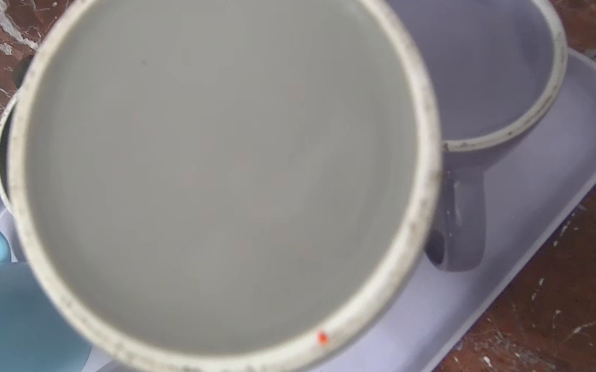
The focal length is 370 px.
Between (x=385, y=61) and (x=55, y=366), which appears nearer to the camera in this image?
(x=385, y=61)

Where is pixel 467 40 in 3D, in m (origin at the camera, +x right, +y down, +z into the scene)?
(0.062, -0.053, 0.159)

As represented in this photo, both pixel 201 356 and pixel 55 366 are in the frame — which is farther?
pixel 55 366

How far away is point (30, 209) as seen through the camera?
5.4cm

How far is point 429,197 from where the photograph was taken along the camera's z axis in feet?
0.200

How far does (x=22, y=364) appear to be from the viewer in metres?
0.174

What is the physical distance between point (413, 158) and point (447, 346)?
6.98 inches

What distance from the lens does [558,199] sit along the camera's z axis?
0.229 metres

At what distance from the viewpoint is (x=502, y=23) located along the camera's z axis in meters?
0.158

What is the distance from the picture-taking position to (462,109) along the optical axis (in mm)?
154

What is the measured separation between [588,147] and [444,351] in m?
0.123

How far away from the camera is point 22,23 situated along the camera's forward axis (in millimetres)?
269

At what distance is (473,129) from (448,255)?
0.056 metres

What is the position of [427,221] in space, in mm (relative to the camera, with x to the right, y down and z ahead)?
(18, 5, 61)

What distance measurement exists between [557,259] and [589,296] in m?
0.019

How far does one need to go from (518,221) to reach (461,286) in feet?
0.142

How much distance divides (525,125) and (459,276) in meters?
0.101

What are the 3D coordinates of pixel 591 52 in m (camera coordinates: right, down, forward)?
(0.155, -0.071, 0.246)

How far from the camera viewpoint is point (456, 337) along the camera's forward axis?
0.214 meters

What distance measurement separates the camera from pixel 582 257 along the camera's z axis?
0.232 metres
